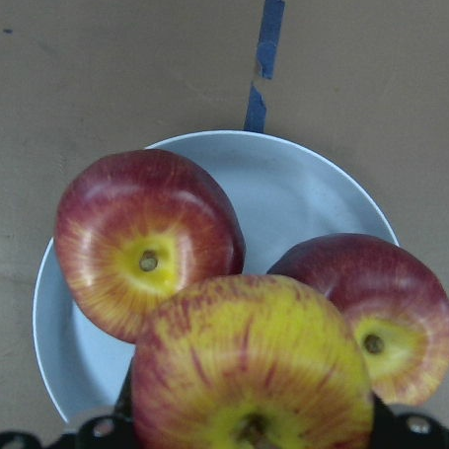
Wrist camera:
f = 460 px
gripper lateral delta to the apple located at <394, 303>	2.3 inches right.
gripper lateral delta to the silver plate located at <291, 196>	1.3 inches right.
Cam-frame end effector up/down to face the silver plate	Up.
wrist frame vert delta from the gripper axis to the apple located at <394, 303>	0.9 inches up.
